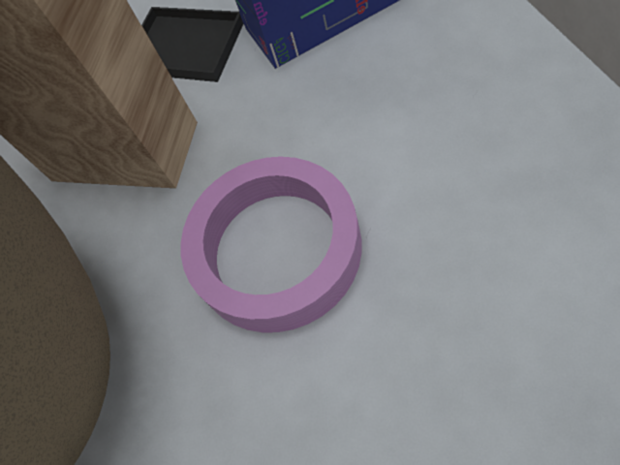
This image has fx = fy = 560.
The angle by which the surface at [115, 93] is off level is 90 deg.
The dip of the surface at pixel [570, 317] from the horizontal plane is 0 deg.
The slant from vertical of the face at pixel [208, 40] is 90 deg.
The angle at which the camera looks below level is 61 deg.
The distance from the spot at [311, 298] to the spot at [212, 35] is 10 inches.
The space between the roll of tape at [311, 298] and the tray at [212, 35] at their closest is 4 inches.
